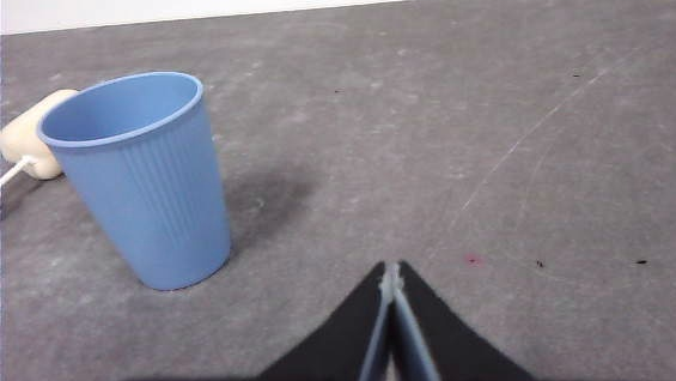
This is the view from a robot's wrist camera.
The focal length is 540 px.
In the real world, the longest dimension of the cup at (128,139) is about twelve centimetres.
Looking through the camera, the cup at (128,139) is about twenty-four centimetres away.
